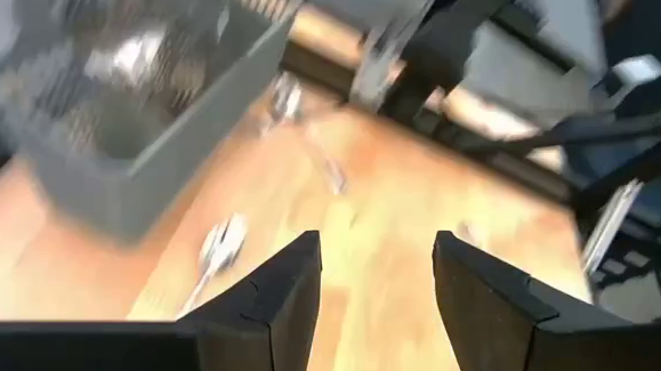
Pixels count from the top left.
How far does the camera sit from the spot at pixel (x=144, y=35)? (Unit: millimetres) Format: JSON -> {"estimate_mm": 303}
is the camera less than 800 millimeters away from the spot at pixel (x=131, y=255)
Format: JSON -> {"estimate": true}
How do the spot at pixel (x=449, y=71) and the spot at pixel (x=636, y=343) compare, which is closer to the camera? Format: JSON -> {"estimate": "spot at pixel (x=636, y=343)"}
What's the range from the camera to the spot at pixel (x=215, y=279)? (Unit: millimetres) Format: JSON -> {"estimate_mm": 358}
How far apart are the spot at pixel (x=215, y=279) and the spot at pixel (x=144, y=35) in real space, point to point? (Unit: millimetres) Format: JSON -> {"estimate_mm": 222}
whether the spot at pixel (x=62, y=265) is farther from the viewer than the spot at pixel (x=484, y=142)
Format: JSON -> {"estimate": false}
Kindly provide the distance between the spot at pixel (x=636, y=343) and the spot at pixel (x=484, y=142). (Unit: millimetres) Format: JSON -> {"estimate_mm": 587}
